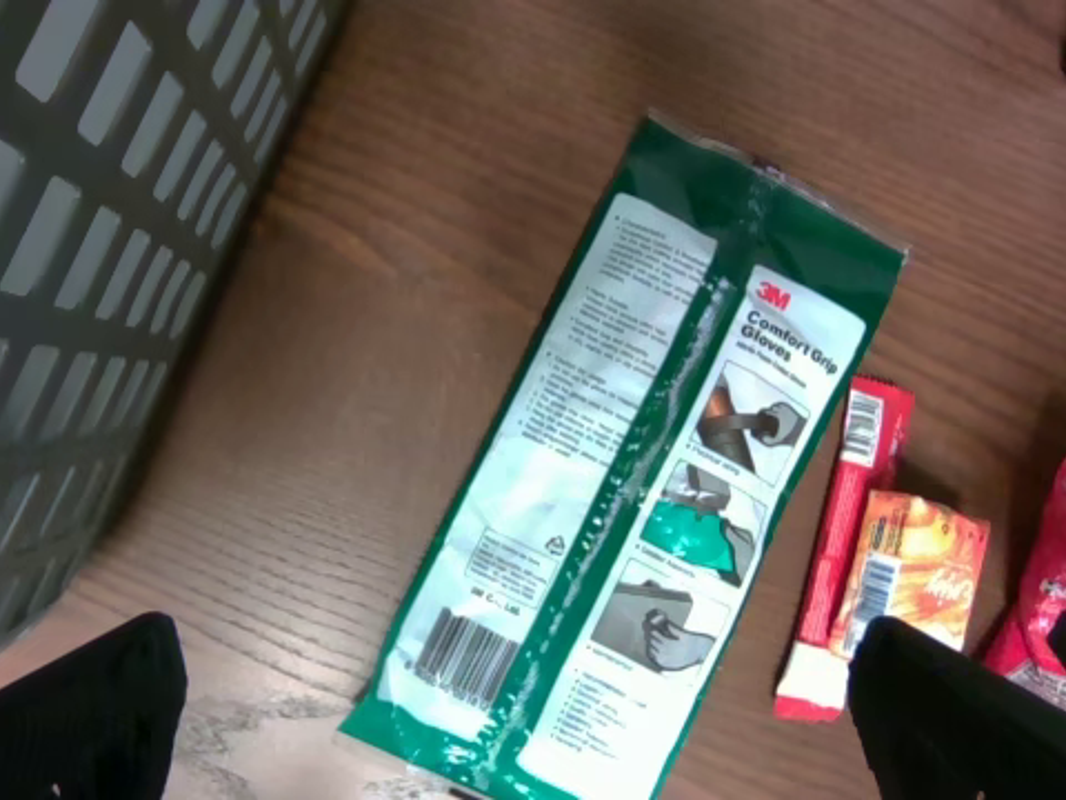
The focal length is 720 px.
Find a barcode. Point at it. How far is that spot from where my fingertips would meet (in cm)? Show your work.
Where the fingertips would meet: pixel (504, 656), depth ≈ 9.5 cm
Barcode: pixel (469, 654), depth ≈ 30.2 cm
Ahead = object depth − fingertip depth = 30.2 − 9.5 = 20.7 cm
Right of the fingertips ≈ -1.7 cm
Down from the fingertips ≈ 7.2 cm
Straight-line distance = √(ahead² + right² + down²) = √(20.7² + (-1.7)² + 7.2²) = 22.0 cm
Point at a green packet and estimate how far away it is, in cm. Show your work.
Pixel: (578, 596)
Edge pixels: (494, 420), (763, 552)
Apparent span = √((763 − 494)² + (552 − 420)²) = 300 px
Actual span ≈ 13.1 cm
Distance = focal length × actual span ÷ apparent span = 720 × 13.1 ÷ 300 = 31.4 cm
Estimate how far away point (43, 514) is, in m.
0.212
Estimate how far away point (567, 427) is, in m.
0.312
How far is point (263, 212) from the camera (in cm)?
31.8
